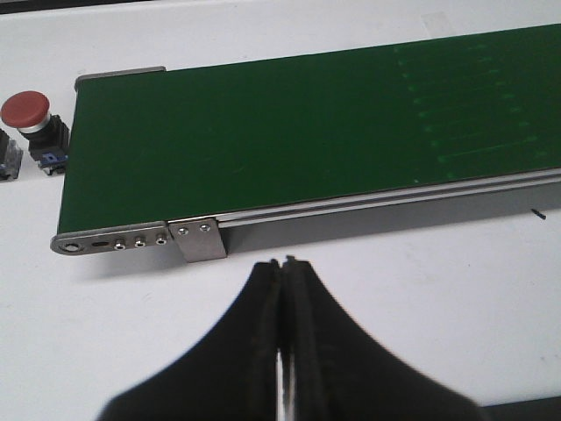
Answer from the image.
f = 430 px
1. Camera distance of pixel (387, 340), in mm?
approx. 328 mm
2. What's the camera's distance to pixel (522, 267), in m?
approx. 0.355 m
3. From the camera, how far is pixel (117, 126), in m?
approx. 0.351 m
